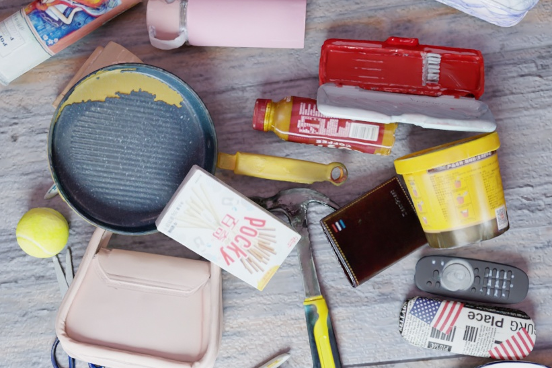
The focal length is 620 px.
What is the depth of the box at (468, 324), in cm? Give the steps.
Opposite edges: (398, 319), (535, 337)
True size ≈ 17.0 cm
Apparent size = √((535 - 398)² + (337 - 319)²) = 138 px
Depth = focal length · true size / apparent size = 620 · 17.0 / 138 = 76.4 cm
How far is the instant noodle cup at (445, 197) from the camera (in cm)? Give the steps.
Opposite edges: (395, 171), (499, 142)
True size ≈ 12.8 cm
Apparent size = √((499 - 395)² + (171 - 142)²) = 108 px
Depth = focal length · true size / apparent size = 620 · 12.8 / 108 = 73.5 cm
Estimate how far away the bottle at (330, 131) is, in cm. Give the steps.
Opposite edges: (253, 112), (395, 133)
True size ≈ 17.8 cm
Apparent size = √((395 - 253)² + (133 - 112)²) = 144 px
Depth = focal length · true size / apparent size = 620 · 17.8 / 144 = 76.6 cm
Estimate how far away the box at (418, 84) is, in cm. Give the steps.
Opposite edges: (318, 71), (484, 90)
True size ≈ 20.0 cm
Apparent size = √((484 - 318)² + (90 - 71)²) = 167 px
Depth = focal length · true size / apparent size = 620 · 20.0 / 167 = 74.3 cm
